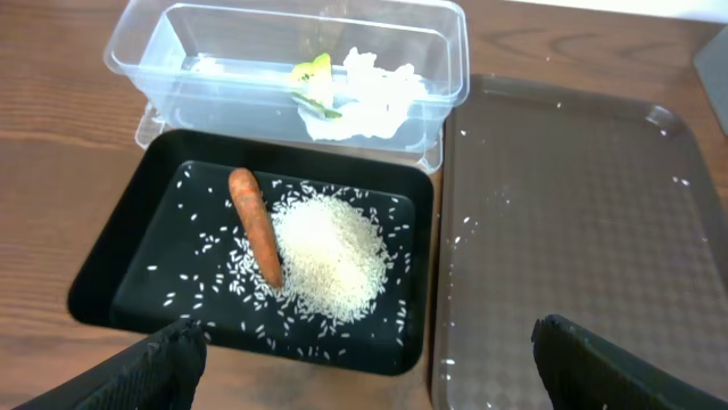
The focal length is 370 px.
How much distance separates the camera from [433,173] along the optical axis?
1.305 feet

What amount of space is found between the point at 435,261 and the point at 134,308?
0.871ft

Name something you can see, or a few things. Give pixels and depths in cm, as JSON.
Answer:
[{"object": "brown serving tray", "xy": [569, 228], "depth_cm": 37.9}, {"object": "black tray", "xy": [148, 245], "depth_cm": 33.5}]

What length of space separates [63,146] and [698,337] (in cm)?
65.0

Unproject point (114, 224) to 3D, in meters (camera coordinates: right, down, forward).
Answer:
(-0.212, 0.017, 0.307)

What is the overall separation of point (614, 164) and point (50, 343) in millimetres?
579

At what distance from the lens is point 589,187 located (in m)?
0.406

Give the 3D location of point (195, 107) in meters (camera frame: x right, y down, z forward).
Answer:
(-0.164, -0.093, 0.351)

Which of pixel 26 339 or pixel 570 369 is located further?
pixel 26 339

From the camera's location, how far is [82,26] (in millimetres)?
473

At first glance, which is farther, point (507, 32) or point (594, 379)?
point (507, 32)

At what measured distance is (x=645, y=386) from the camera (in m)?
0.061

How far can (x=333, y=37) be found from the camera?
404mm

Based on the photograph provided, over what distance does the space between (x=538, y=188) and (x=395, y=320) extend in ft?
0.708

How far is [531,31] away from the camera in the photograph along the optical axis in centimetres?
53.7

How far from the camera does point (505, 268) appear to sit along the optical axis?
35.2cm

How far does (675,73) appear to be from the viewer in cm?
51.5

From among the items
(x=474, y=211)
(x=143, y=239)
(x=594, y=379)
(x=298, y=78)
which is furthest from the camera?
(x=298, y=78)
